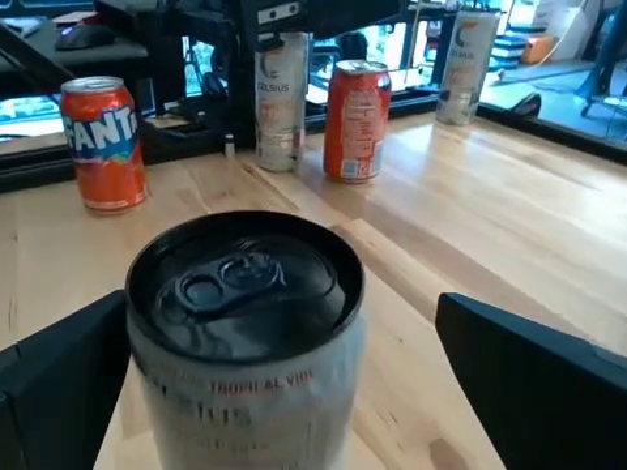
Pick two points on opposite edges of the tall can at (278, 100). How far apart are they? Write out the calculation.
Physical size ≈ 5.4 cm
Opposite edges: (256, 100), (304, 102)
Apparent size = √((304 − 256)² + (102 − 100)²) = 48 px
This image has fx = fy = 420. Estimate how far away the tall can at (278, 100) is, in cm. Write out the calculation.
Distance from the camera = focal length × physical size / apparent size = 420 × 5.4 / 48 = 47.2 cm
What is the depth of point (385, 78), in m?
0.43
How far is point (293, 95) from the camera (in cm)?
46.4
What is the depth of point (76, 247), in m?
0.38
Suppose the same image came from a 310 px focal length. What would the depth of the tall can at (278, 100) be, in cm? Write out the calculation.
Distance from the camera = focal length × physical size / apparent size = 310 × 5.4 / 48 = 34.9 cm
